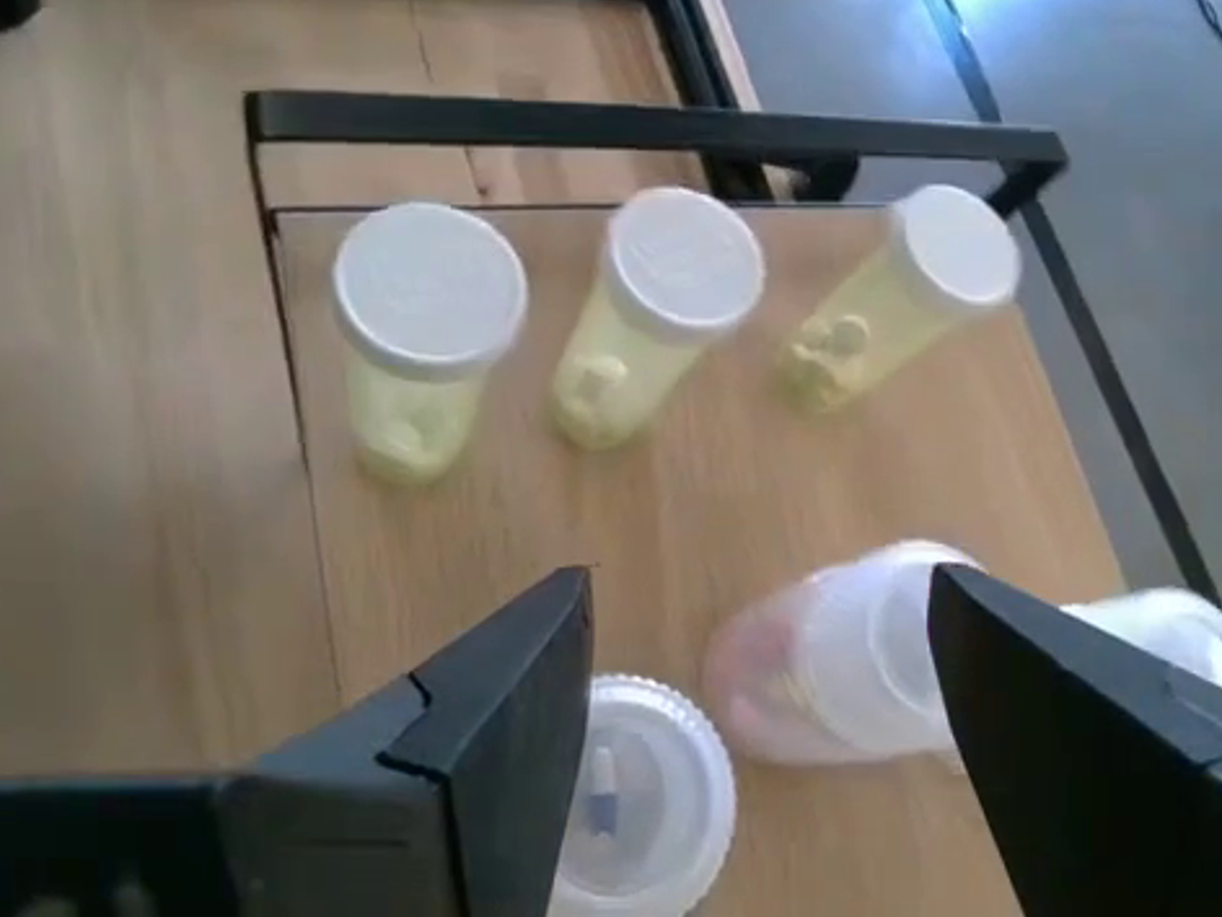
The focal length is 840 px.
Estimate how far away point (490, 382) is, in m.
0.181
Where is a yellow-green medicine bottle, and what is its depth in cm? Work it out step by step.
Position in the image: (428, 270)
Edge pixels: (347, 347), (518, 333)
Size in the image = √((518 - 347)² + (347 - 333)²) = 172 px
Real size ≈ 2.4 cm
Distance from the camera = focal length × real size / size in the image = 840 × 2.4 / 172 = 11.7 cm
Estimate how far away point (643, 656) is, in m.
0.172
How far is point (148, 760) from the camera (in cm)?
25.5
